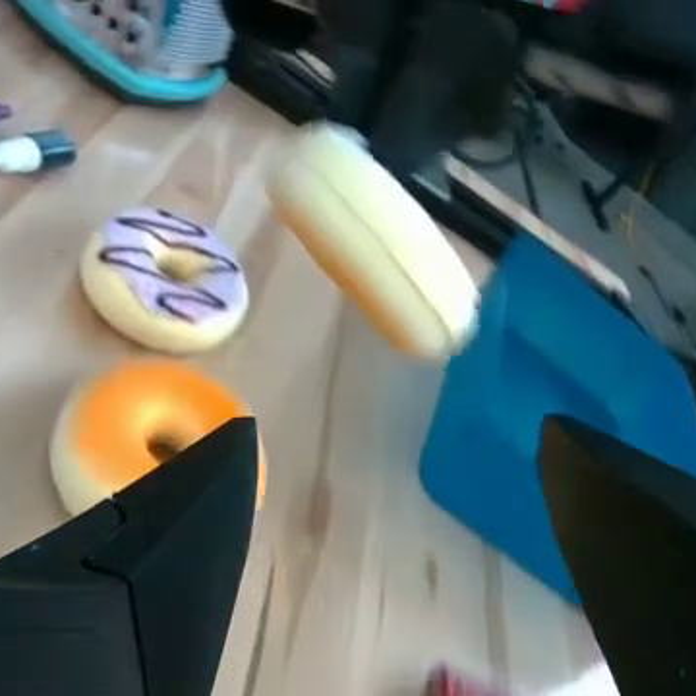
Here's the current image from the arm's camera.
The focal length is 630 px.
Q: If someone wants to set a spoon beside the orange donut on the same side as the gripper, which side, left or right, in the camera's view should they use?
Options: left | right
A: right
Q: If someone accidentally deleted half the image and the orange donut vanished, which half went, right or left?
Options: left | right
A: left
